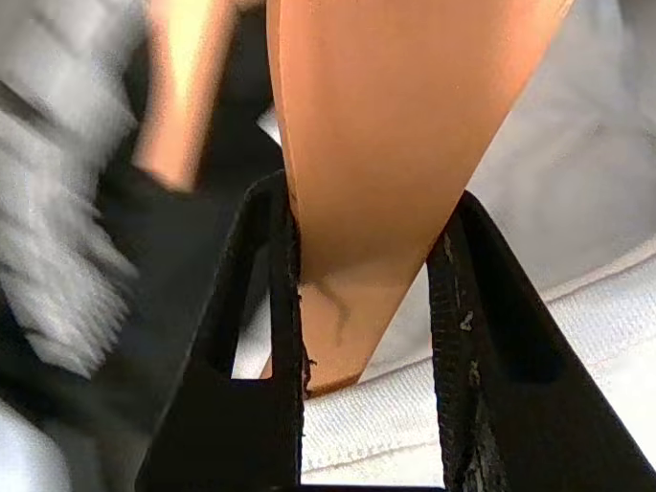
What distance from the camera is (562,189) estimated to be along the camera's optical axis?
0.317 meters

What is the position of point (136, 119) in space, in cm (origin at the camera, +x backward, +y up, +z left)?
(-38.6, 8.0, 12.1)

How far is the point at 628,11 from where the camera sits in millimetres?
302

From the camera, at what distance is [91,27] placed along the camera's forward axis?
0.367 meters

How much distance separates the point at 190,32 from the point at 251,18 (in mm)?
36

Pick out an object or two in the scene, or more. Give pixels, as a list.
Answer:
- hanger [401, 58]

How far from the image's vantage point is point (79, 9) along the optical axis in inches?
14.00

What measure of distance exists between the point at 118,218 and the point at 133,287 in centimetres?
4.6

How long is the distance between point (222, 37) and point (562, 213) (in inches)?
8.25

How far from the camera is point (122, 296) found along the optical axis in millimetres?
380

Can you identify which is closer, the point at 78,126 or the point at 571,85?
the point at 571,85

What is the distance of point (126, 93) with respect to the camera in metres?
0.391

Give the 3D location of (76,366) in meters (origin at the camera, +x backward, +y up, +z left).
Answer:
(-0.388, -0.075, 0.158)

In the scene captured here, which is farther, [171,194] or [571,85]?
[171,194]

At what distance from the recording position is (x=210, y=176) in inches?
14.08

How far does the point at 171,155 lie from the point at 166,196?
0.98 inches

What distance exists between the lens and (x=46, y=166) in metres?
0.391
